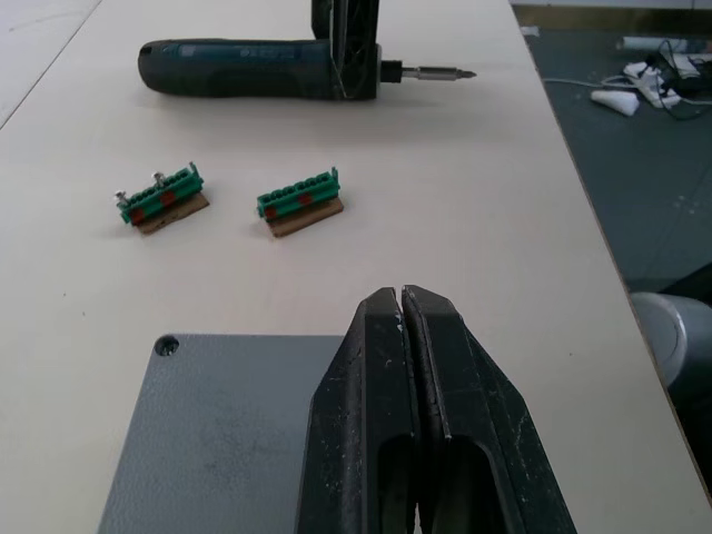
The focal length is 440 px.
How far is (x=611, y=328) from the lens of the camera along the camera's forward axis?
7.30 inches

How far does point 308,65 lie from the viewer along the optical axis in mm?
257

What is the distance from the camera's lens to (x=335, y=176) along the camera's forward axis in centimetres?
22.3

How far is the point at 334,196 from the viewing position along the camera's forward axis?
0.750 feet

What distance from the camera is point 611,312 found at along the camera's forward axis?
0.625 ft

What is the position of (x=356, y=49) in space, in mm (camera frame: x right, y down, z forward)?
(1, -121, 244)

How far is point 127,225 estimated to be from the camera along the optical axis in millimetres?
227

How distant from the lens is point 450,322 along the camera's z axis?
0.239 feet

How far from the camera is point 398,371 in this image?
6.5 centimetres

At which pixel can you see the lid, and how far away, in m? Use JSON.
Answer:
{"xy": [211, 429], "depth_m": 0.114}

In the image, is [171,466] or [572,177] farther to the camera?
[572,177]

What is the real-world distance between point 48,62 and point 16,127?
0.078 metres

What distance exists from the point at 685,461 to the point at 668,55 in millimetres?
1663

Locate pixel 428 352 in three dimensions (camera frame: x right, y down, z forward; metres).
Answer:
(0.011, 0.013, 0.068)

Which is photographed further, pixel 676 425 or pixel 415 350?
pixel 676 425

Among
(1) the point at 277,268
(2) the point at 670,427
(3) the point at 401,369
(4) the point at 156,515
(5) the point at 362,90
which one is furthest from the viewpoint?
(5) the point at 362,90

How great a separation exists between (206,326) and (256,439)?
8.8cm

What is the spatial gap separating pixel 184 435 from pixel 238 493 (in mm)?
21
